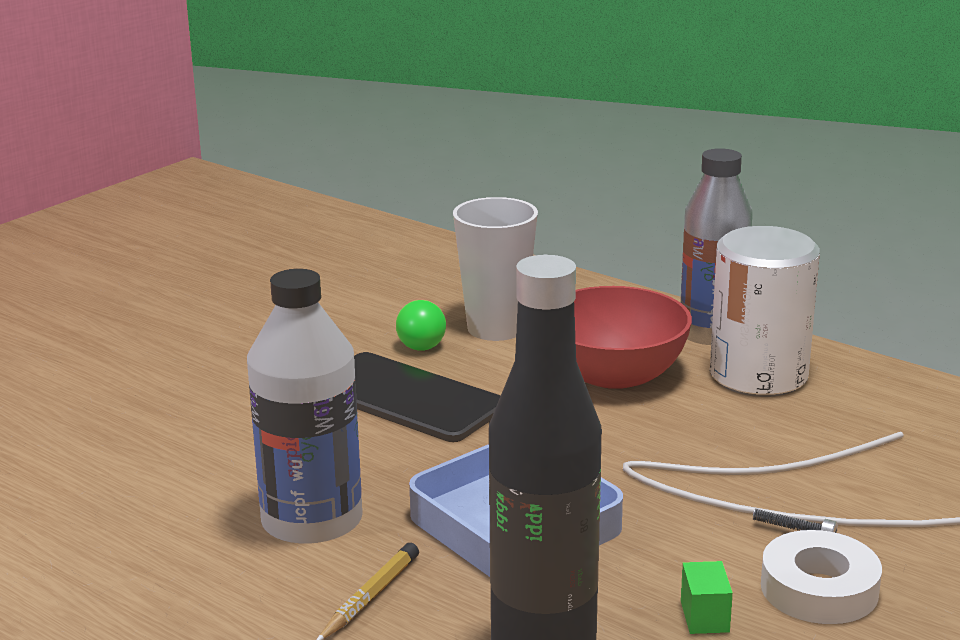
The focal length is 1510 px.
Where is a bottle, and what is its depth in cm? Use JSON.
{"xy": [304, 416], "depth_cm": 91.1}
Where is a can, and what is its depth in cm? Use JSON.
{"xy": [763, 310], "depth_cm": 108.4}
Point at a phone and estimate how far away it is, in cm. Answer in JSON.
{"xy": [420, 398], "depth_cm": 110.5}
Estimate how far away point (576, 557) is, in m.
0.804
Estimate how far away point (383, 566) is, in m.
0.909
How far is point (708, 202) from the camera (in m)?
1.155
